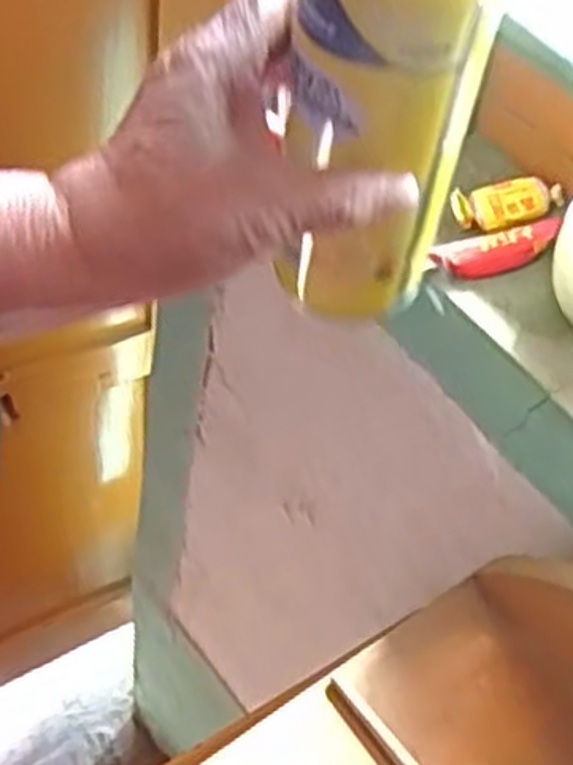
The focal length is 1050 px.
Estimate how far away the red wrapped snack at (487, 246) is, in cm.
51.1
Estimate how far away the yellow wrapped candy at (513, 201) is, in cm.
53.0
